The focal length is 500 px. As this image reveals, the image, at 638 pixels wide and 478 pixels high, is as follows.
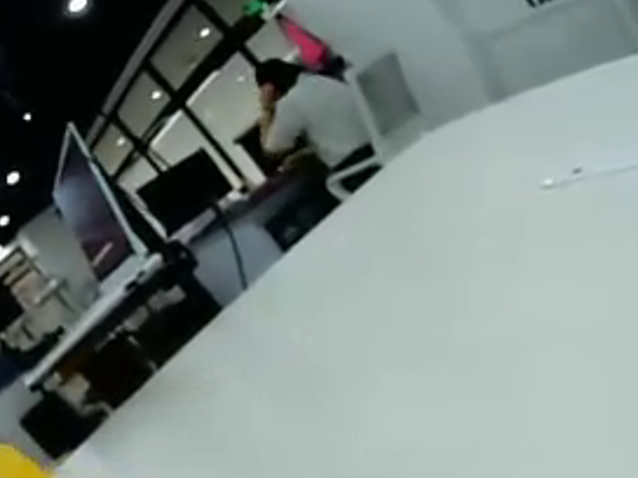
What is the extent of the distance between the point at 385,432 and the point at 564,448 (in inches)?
3.89

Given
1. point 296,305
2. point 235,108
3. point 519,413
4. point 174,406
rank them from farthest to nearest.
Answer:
point 235,108 → point 296,305 → point 174,406 → point 519,413

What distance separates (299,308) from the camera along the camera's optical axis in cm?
50.1

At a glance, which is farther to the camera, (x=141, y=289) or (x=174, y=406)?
(x=141, y=289)

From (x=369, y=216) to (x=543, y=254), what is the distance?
0.39 metres

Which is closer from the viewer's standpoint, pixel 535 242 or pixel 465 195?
pixel 535 242

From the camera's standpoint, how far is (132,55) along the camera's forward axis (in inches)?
141.05

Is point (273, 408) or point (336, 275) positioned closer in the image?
point (273, 408)

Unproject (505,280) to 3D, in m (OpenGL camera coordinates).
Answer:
(0.124, -0.019, -0.314)

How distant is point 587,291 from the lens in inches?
9.81

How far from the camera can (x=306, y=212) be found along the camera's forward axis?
2139 millimetres

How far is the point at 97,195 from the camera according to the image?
678 millimetres

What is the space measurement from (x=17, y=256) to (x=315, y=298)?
164.88 inches

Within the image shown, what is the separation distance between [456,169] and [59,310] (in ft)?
12.21

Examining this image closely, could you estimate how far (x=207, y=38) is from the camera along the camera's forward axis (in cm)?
344.4

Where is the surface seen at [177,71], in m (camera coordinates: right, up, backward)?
(-1.004, 1.378, -3.686)

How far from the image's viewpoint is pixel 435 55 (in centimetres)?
198.6

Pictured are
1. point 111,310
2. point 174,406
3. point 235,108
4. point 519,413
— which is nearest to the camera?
point 519,413

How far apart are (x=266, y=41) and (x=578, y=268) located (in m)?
3.35

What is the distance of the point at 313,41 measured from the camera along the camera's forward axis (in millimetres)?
2307

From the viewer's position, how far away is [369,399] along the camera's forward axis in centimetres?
27.4

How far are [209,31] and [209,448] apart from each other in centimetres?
359.5

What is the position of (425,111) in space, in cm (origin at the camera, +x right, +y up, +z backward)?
(47.4, 56.7, -207.5)
